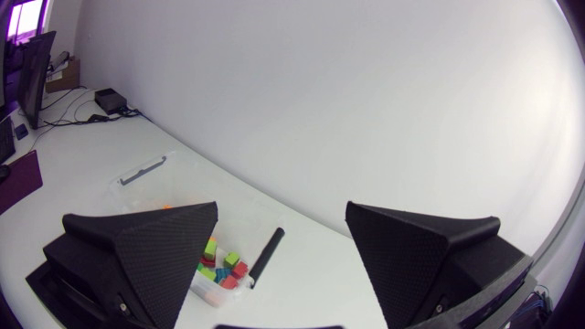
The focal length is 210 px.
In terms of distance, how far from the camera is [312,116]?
53.1cm

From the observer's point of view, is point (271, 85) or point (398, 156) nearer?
point (398, 156)

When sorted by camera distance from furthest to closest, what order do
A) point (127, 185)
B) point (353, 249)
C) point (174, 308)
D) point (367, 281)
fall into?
point (353, 249), point (367, 281), point (127, 185), point (174, 308)

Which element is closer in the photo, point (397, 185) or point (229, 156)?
point (397, 185)

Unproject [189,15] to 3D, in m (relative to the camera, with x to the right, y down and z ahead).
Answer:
(-0.330, -0.485, 0.552)

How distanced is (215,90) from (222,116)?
0.286ft

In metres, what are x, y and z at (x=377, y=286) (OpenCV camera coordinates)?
(0.039, 0.055, 0.068)

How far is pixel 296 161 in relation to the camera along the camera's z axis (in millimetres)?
595

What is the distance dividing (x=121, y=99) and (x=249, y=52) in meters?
0.73

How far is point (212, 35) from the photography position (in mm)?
551

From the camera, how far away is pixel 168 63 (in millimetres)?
657

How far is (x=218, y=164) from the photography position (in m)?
0.72

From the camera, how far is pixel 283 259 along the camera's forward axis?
46.6cm

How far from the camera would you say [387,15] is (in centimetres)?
36.8

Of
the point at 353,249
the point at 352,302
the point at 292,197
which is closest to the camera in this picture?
the point at 352,302

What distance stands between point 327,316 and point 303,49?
0.64 meters

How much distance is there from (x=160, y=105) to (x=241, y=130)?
425mm

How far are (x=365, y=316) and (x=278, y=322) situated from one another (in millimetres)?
217

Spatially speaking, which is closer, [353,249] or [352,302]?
[352,302]

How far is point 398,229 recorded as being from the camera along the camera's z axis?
0.201 feet

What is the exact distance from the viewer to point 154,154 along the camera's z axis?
62.0 cm

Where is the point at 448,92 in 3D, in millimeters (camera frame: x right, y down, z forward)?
(397, -148, 371)

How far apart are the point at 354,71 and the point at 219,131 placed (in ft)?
1.49
